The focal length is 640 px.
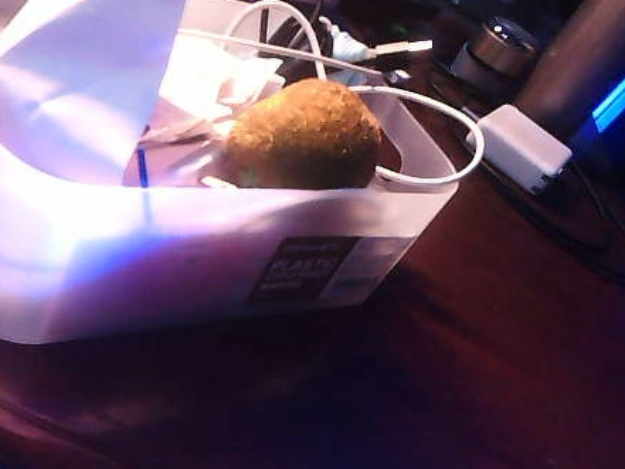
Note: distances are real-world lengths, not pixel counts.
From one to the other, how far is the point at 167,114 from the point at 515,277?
0.292 meters

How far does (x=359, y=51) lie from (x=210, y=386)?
206 mm

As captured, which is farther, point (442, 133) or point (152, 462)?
point (442, 133)

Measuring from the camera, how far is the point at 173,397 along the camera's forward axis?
10.20 inches

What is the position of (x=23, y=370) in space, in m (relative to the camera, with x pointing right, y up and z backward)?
(-0.108, -0.051, -0.235)

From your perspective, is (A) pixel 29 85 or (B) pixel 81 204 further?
(A) pixel 29 85

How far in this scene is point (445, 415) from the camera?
1.073 feet

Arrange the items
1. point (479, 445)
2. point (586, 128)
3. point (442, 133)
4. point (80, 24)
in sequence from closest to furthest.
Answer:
1. point (80, 24)
2. point (479, 445)
3. point (442, 133)
4. point (586, 128)

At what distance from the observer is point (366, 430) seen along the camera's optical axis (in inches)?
11.65

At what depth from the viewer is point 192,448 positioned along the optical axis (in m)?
0.247

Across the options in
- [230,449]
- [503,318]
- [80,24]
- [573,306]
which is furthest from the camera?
[573,306]

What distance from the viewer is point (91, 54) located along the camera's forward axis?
0.737 ft

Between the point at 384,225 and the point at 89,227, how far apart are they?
0.454 feet

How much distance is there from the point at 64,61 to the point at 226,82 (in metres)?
0.097

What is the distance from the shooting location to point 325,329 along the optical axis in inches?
12.95

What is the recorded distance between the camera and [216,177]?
0.265 metres

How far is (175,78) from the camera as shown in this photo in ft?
0.931

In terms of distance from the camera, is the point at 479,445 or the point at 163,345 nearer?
the point at 163,345

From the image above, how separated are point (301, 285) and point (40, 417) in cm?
12.7

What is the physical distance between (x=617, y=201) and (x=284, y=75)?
0.435 meters

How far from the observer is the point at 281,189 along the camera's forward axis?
10.48 inches

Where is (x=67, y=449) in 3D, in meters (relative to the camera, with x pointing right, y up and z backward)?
(-0.088, -0.077, -0.225)

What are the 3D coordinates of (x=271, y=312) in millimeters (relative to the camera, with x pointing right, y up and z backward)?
(-20, -38, -310)
